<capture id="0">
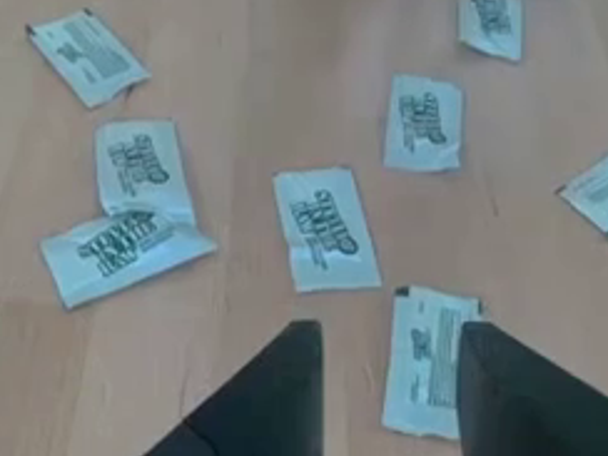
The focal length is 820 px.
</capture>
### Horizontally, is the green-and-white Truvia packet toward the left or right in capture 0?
left

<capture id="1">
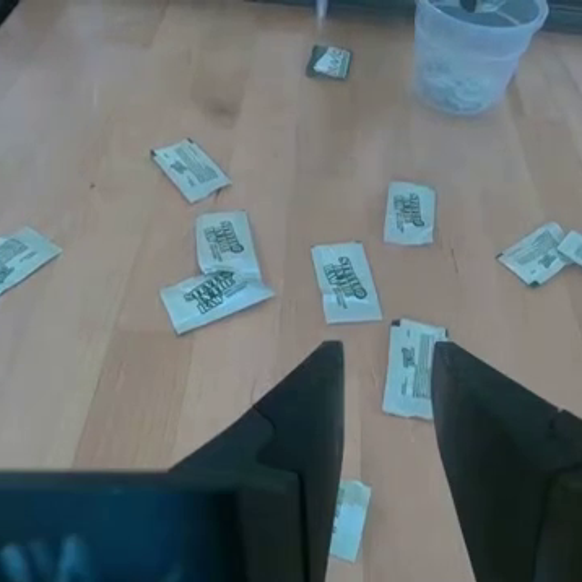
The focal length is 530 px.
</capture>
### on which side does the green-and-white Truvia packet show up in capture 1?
right

